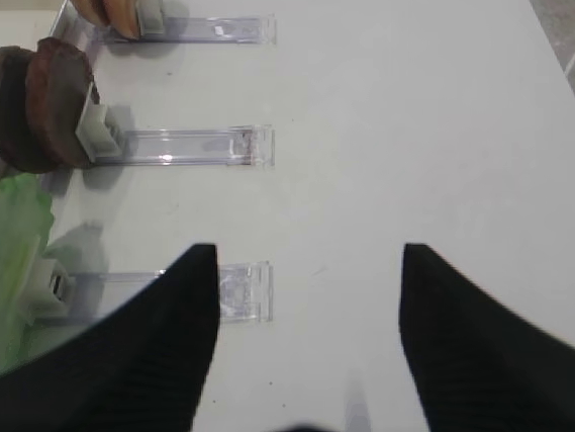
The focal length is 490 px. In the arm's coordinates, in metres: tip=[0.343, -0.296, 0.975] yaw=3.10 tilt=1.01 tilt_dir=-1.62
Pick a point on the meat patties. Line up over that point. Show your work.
Meat patties: at (40, 102)
Where the gripper would land: (304, 418)
Gap right in the picture ~ -0.143 m
Gap up in the picture ~ 0.137 m
Picture right, in the arm's axes = (cos(yaw), sin(yaw)) = (cos(3.10), sin(3.10)) = (-0.999, 0.042)
Picture up, in the arm's axes = (-sin(yaw), cos(yaw)) = (-0.042, -0.999)
Move = gap right * picture right + gap up * picture up = -0.143 * (-0.999, 0.042) + 0.137 * (-0.042, -0.999) = (0.137, -0.143) m
Goal = tip + move = (0.343, -0.296) + (0.137, -0.143) = (0.480, -0.439) m
Length of the move = sqrt(0.137**2 + (-0.143)**2) = 0.198 m
Lined up before the move (within 0.02 m)? 0.198 >= 0.02, so no
